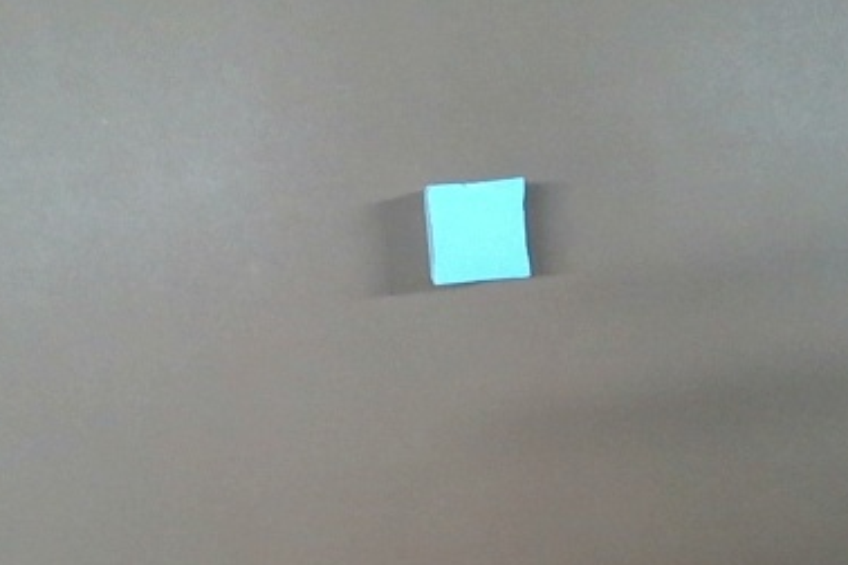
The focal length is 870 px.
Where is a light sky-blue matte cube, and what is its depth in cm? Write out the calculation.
Pixel: (476, 220)
Edge pixels: (473, 181), (481, 279)
Apparent size = sqrt((481 - 473)^2 + (279 - 181)^2) = 98 px
True size ≈ 5.9 cm
Distance = focal length * true size / apparent size = 870 * 5.9 / 98 = 52.4 cm
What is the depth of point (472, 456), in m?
0.614
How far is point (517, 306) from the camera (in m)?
0.593
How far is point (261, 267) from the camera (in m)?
0.589
